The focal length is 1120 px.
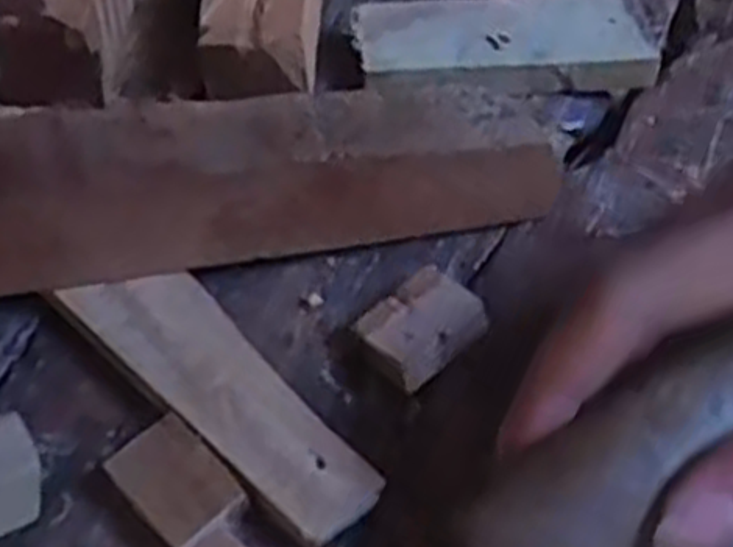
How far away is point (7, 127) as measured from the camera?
0.310 meters

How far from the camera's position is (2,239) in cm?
30.2

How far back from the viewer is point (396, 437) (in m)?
0.303

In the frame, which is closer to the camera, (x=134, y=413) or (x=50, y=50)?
(x=134, y=413)

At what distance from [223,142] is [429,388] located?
8.9 cm

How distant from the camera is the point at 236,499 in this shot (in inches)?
10.94

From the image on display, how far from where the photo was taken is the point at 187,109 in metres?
0.320

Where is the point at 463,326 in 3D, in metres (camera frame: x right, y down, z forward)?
(0.027, 0.015, 0.313)

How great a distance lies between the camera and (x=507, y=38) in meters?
0.383

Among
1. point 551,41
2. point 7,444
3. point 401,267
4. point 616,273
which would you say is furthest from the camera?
point 551,41

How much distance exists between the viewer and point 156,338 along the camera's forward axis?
12.17 inches

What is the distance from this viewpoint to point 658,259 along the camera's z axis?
0.775 ft

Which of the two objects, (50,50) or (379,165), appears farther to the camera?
(50,50)

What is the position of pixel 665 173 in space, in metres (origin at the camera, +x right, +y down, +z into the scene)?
(0.097, -0.032, 0.359)

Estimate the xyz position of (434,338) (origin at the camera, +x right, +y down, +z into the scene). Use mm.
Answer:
(19, 18, 308)

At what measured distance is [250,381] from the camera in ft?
0.987

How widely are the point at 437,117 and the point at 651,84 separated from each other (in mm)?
103

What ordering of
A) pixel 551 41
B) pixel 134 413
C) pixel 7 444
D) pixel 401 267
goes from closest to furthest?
pixel 7 444 < pixel 134 413 < pixel 401 267 < pixel 551 41

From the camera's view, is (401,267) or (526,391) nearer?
(526,391)

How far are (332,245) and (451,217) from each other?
37 mm

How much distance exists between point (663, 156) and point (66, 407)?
20.1cm

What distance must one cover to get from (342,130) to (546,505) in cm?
13.0
